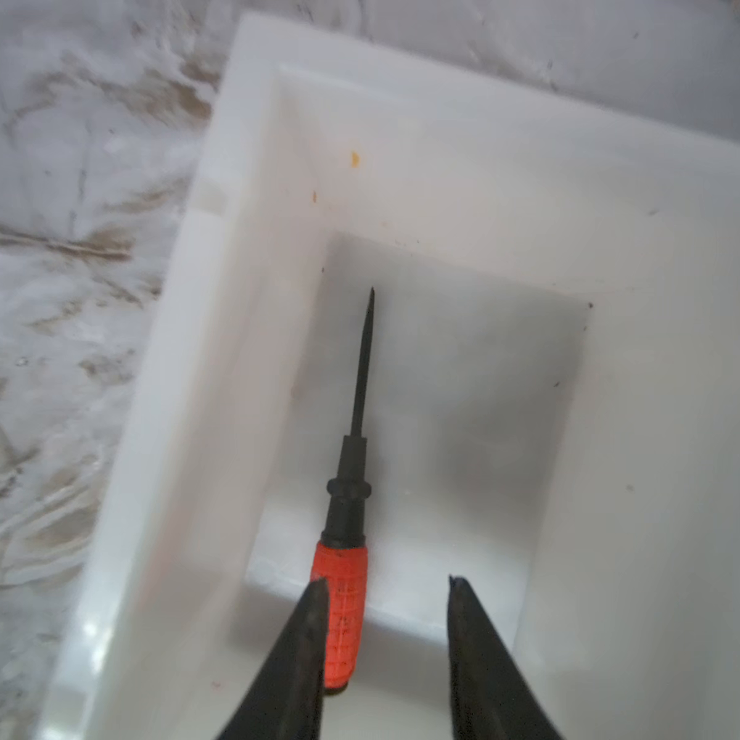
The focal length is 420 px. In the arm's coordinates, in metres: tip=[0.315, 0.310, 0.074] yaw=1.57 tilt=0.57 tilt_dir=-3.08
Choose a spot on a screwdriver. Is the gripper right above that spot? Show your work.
Screwdriver: at (342, 553)
Where the gripper would land: (398, 536)
Offset right in the image ≈ -0.018 m
Offset up in the image ≈ -0.001 m
Image right, in the arm's axes = (cos(yaw), sin(yaw)) = (cos(1.57), sin(1.57)) = (0.001, 1.000)
Image up, in the arm's axes = (-sin(yaw), cos(yaw)) = (-1.000, 0.001)
Move = offset right * image right + offset up * image up = -0.018 * (0.001, 1.000) + (-0.001) * (-1.000, 0.001) = (0.001, -0.018) m
New position = tip + move = (0.315, 0.310) + (0.001, -0.018) = (0.316, 0.292) m
Distance to move = sqrt(0.001^2 + (-0.018)^2) = 0.018 m
Lined up (within 0.02 m)? 0.018 < 0.02, so yes
